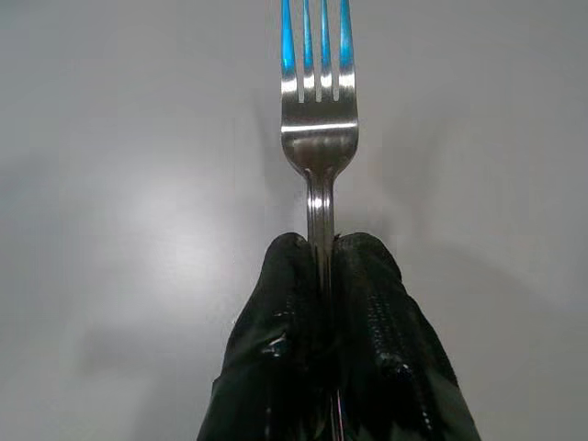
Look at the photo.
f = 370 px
Q1. Let me know the depth of the point at column 333, row 118.
A1. About 10.8cm

Q2. Range to the point at column 342, row 110?
A2. About 10.9cm

Q3. Which of the point at column 331, row 349 and the point at column 352, row 93 is at the greater distance from the camera?
A3. The point at column 352, row 93

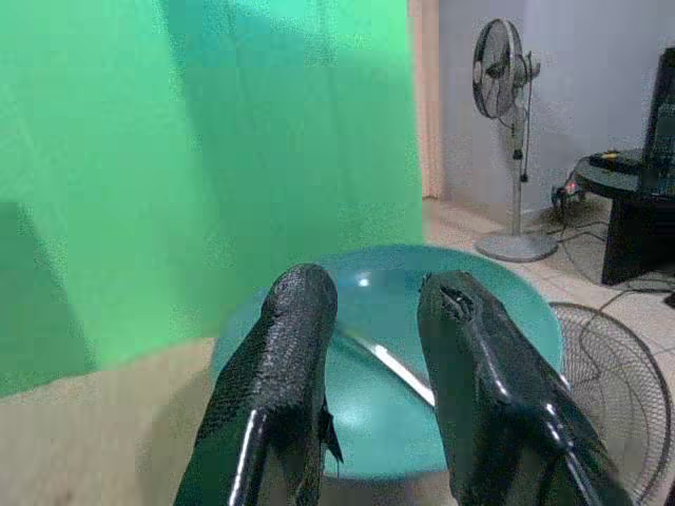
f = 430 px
Q4. Let me know the depth of the point at column 79, row 374.
A4. About 44.4cm

Q5. Range to the point at column 142, row 363?
A5. About 44.2cm

Q6. Which of the point at column 440, row 303 and the point at column 133, row 97 is at the greater distance from the camera?
A6. The point at column 133, row 97

